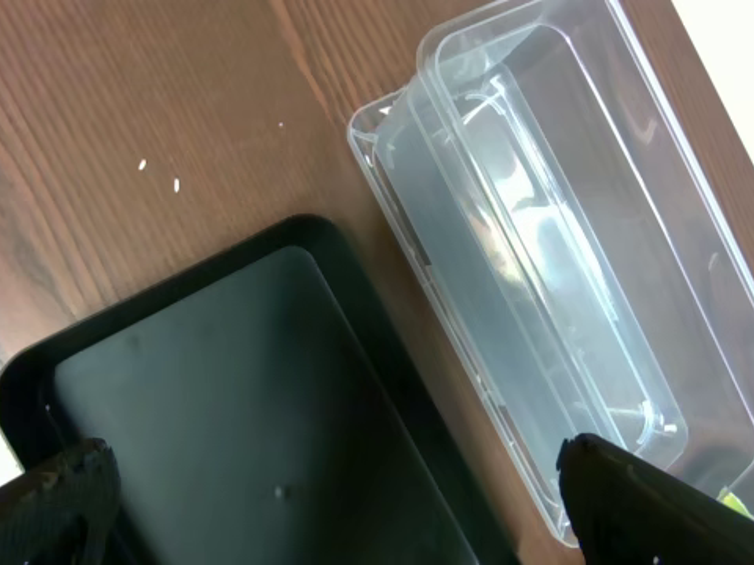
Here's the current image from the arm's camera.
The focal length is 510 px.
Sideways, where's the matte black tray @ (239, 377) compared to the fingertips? The arm's lateral step to align the jaws with the matte black tray is 5.4 cm to the left.
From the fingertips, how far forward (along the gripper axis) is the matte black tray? The axial distance from the jaws to the matte black tray is 16.8 cm.
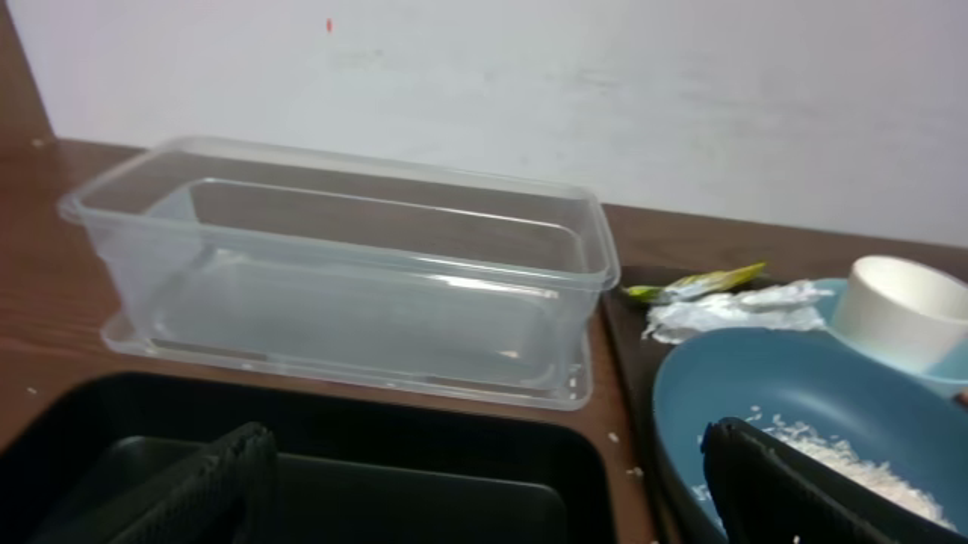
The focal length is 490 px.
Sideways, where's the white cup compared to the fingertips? The arm's lateral step to align the jaws with the white cup is 26.0 cm to the right.
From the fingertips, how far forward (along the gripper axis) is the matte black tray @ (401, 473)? The axial distance from the jaws to the matte black tray @ (401, 473) is 12.2 cm.
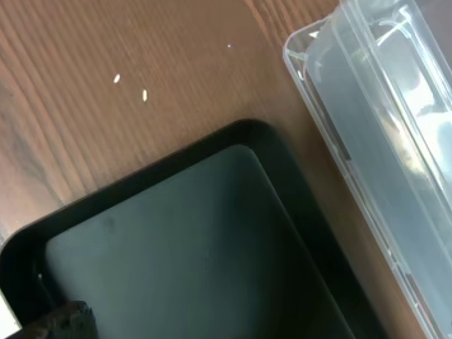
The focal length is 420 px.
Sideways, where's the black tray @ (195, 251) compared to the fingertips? The arm's lateral step to align the jaws with the black tray is 5.4 cm to the left.
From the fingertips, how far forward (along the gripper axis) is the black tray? The axial distance from the jaws to the black tray is 16.8 cm.
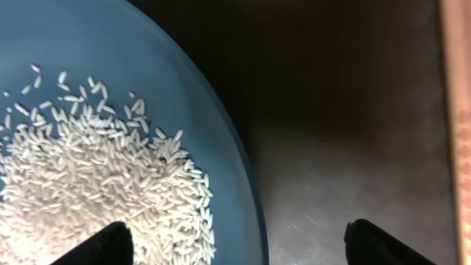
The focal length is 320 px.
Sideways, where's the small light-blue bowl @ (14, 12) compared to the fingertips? The arm's lateral step to align the jaws with the small light-blue bowl is 8.5 cm to the left.
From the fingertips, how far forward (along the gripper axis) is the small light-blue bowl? The axial distance from the jaws to the small light-blue bowl is 5.7 cm.
